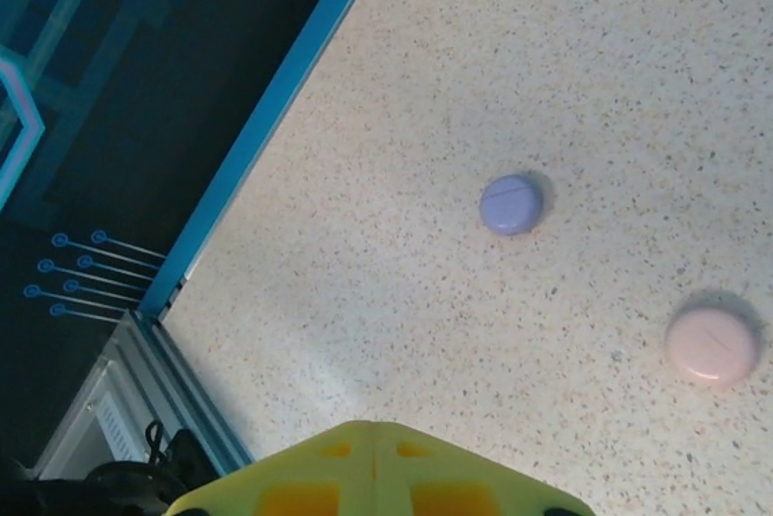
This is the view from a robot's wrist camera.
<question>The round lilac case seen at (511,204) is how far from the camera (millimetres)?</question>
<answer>427</answer>
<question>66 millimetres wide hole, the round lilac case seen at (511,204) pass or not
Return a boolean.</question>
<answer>True</answer>
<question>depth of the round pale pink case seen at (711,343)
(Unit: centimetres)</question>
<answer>32.5</answer>
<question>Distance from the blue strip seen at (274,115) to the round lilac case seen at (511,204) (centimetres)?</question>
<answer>36.4</answer>
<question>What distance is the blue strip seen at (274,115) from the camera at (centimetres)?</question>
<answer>67.8</answer>
